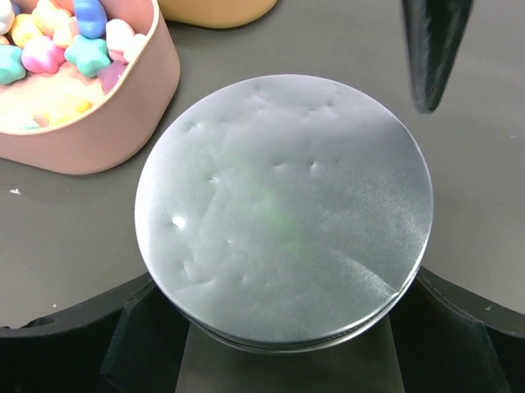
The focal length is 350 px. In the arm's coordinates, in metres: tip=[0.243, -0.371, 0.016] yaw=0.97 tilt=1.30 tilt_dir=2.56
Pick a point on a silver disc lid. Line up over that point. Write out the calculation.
Silver disc lid: pixel (285, 198)
Spot straight below the gripper: (289, 256)
Offset right in the picture ≈ 0.004 m
Offset up in the picture ≈ -0.003 m
Picture right, in the arm's axes = (cos(yaw), sin(yaw)) = (cos(0.97), sin(0.97)) = (0.565, 0.825)
Picture up, in the arm's axes = (-sin(yaw), cos(yaw)) = (-0.825, 0.565)
Move = offset right · picture right + offset up · picture up = 0.004 · (0.565, 0.825) + (-0.003) · (-0.825, 0.565) = (0.005, 0.002) m
Goal = tip + move = (0.243, -0.371) + (0.005, 0.002) = (0.248, -0.369) m
Length of the move = √(0.005² + 0.002²) = 0.005 m
Lined up already (within 0.02 m)? 0.005 < 0.02, so yes
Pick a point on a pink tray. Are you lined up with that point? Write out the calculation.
Pink tray: pixel (112, 131)
Spot straight below the gripper: (289, 256)
Offset right in the picture ≈ -0.079 m
Offset up in the picture ≈ 0.053 m
Picture right, in the arm's axes = (cos(yaw), sin(yaw)) = (cos(0.97), sin(0.97)) = (0.565, 0.825)
Picture up, in the arm's axes = (-sin(yaw), cos(yaw)) = (-0.825, 0.565)
Move = offset right · picture right + offset up · picture up = -0.079 · (0.565, 0.825) + 0.053 · (-0.825, 0.565) = (-0.088, -0.035) m
Goal = tip + move = (0.243, -0.371) + (-0.088, -0.035) = (0.155, -0.406) m
Length of the move = √((-0.088)² + (-0.035)²) = 0.095 m
Lined up (within 0.02 m)? 0.095 ≥ 0.02, so no
